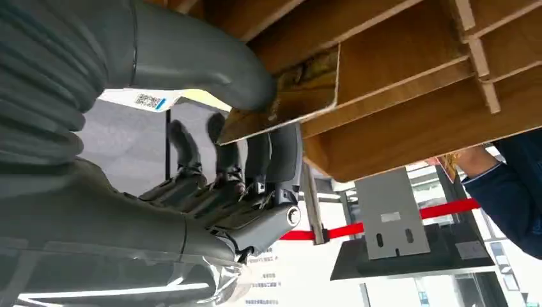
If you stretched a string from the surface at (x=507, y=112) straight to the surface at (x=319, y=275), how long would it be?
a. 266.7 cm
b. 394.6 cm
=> a
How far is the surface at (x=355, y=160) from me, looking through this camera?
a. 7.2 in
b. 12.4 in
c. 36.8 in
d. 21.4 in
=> a
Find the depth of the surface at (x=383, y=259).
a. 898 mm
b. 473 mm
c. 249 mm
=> a
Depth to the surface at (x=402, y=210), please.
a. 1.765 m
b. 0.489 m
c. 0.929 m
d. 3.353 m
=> c
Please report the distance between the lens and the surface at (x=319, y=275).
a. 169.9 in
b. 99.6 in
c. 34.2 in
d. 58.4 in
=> b
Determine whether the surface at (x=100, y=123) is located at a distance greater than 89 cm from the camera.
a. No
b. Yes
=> b
